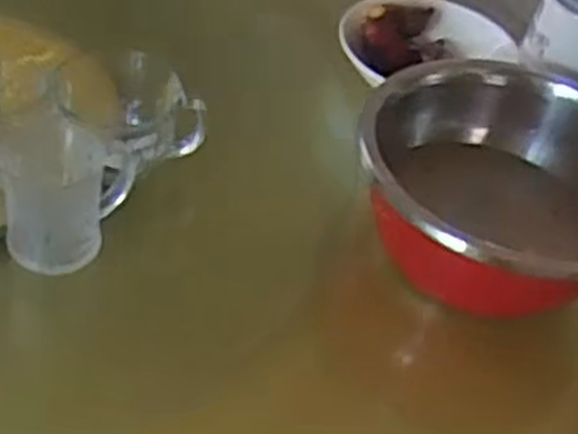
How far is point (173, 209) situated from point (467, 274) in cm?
27.2

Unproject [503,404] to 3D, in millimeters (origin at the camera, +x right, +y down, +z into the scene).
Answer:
(199, 176, 837)

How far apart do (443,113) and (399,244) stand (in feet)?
0.449

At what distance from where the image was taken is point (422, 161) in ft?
2.641

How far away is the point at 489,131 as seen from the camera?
0.826 m

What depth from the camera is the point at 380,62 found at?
0.877 m

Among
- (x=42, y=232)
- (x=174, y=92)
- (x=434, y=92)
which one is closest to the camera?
(x=42, y=232)

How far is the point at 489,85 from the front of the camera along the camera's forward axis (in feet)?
2.655

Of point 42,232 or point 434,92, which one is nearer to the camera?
point 42,232

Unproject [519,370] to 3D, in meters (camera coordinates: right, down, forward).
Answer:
(0.210, 0.142, 0.828)

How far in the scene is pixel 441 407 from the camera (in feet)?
2.678

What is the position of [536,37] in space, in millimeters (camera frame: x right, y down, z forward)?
(229, -167, 861)

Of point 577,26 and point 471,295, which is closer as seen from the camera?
point 471,295

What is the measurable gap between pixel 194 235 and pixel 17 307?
172 millimetres

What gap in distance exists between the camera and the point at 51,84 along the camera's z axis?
727 millimetres

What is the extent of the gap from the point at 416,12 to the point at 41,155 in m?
0.433

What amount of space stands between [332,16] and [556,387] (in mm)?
735

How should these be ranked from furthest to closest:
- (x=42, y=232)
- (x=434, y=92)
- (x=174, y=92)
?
1. (x=434, y=92)
2. (x=174, y=92)
3. (x=42, y=232)

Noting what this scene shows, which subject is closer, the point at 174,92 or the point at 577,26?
the point at 174,92

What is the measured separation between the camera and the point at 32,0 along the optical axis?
1309 mm

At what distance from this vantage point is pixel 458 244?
25.44 inches

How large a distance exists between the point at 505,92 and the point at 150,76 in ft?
1.038

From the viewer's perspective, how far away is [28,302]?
28.63 inches
